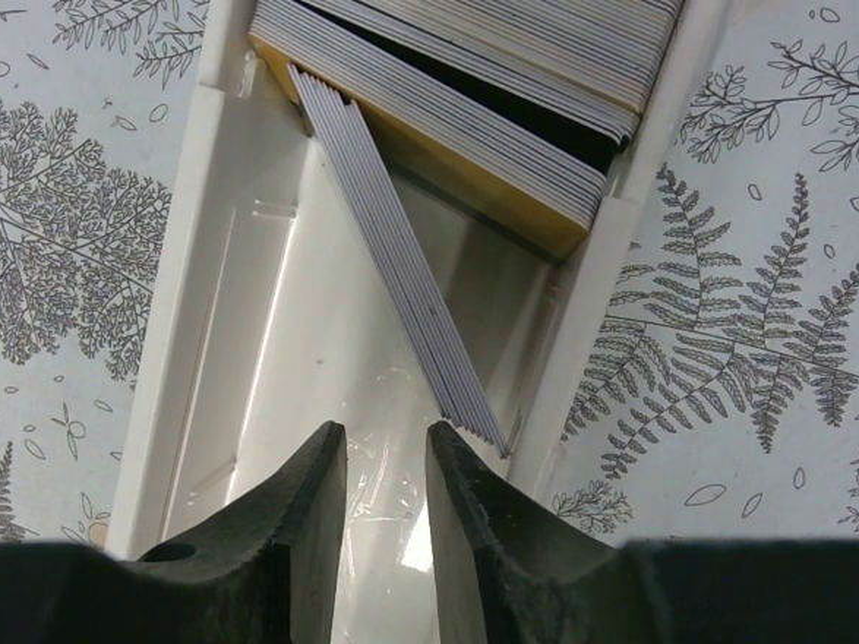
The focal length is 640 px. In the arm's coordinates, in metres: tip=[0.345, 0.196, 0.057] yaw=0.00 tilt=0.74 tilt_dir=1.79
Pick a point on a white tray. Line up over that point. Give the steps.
White tray: pixel (275, 343)
Spot straight below the gripper: (417, 392)
Error right in the picture ≈ -0.045 m
Error up in the picture ≈ 0.015 m
Picture right, in the arm's axes = (cos(yaw), sin(yaw)) = (cos(0.00), sin(0.00)) = (1.000, 0.000)
Picture up, in the arm's axes = (-sin(yaw), cos(yaw)) = (0.000, 1.000)
Move = error right × picture right + error up × picture up = -0.045 × (1.000, 0.000) + 0.015 × (0.000, 1.000) = (-0.045, 0.015) m
New position = tip + move = (0.345, 0.196) + (-0.045, 0.015) = (0.300, 0.211) m
Distance to move = √((-0.045)² + 0.015²) = 0.047 m
Lined up before the move (within 0.02 m)? 0.047 ≥ 0.02, so no
